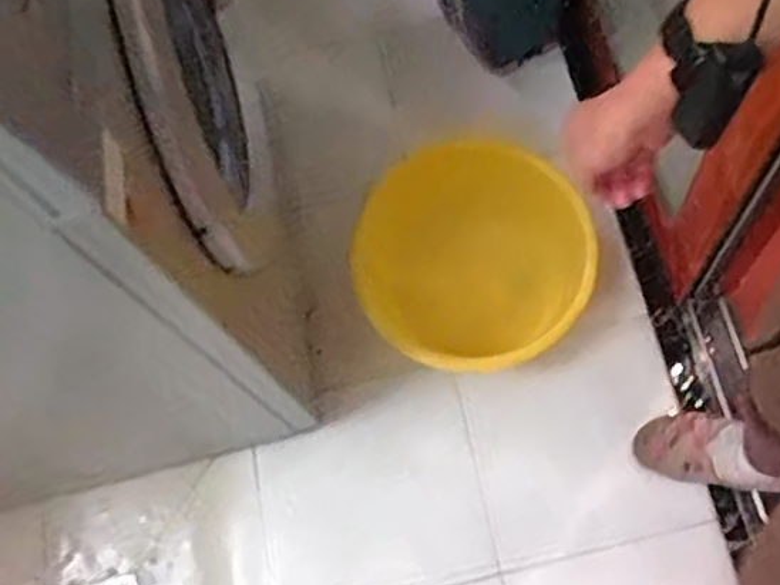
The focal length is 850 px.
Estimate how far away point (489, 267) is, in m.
1.117
